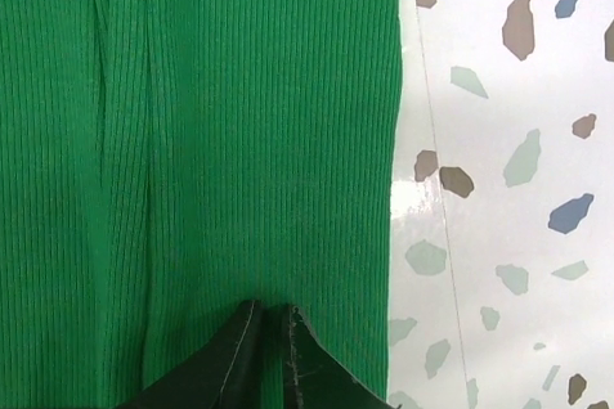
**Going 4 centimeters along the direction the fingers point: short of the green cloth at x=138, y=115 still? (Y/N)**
N.

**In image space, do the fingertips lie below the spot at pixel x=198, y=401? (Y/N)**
N.

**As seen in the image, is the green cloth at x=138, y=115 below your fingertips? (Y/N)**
N.

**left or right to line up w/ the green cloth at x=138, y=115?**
It's left for the green cloth at x=138, y=115.

